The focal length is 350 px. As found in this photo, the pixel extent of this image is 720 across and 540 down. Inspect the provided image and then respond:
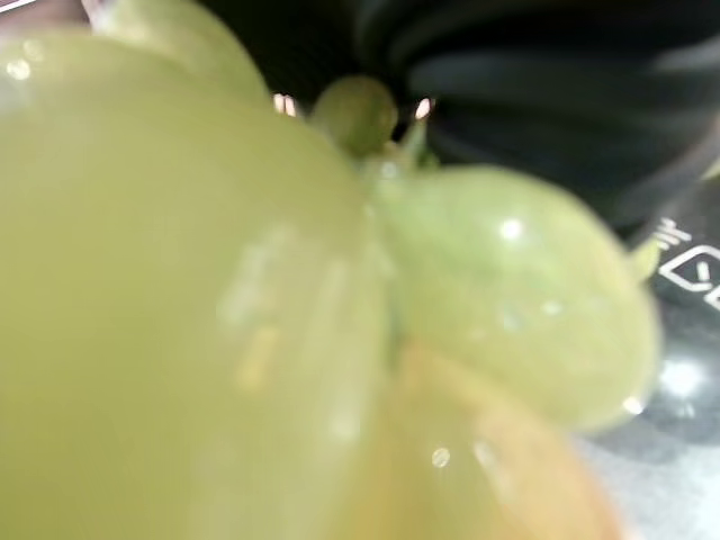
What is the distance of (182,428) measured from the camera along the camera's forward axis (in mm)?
66

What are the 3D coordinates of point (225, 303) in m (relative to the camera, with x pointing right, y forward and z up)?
(-0.029, 0.072, -0.002)

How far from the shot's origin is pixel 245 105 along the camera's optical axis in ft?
0.22

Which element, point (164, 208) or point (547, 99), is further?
point (164, 208)

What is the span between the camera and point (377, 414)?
69 mm

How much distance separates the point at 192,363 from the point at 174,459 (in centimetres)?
1.7

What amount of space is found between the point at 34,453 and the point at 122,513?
0.063 ft

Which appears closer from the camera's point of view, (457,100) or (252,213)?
(457,100)

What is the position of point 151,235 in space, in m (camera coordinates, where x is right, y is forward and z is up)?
(-0.044, 0.072, 0.011)

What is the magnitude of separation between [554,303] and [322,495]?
0.06 m

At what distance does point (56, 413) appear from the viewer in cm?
6.4

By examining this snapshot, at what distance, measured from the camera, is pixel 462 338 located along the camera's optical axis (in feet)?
0.23

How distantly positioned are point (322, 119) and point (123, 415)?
6.6cm

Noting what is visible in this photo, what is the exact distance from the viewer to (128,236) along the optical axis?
72 millimetres

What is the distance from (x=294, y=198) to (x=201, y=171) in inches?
0.72

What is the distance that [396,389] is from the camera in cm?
6.9

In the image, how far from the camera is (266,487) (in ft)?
0.21

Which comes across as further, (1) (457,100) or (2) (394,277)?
(2) (394,277)

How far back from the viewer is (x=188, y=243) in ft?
0.24

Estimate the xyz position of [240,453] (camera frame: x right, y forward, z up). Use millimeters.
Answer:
(-24, 66, -30)

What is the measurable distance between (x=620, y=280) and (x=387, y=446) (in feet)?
0.17
